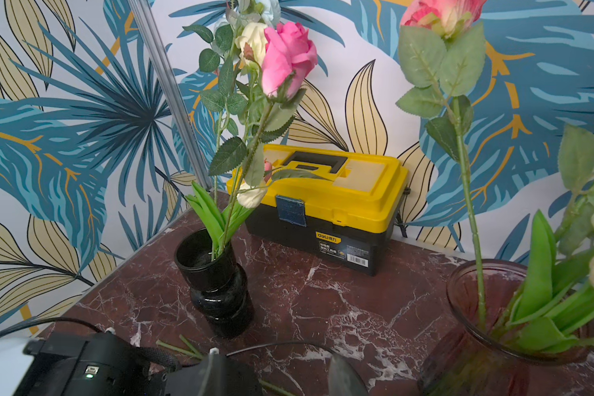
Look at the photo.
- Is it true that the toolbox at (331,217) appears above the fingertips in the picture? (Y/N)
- Y.
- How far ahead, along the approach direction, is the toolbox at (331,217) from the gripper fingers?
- 375 millimeters.
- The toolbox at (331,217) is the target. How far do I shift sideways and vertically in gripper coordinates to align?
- 107 millimeters to the right, then 135 millimeters down.
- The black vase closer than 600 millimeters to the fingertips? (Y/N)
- Y.
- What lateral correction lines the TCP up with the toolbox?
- 107 millimeters to the right.
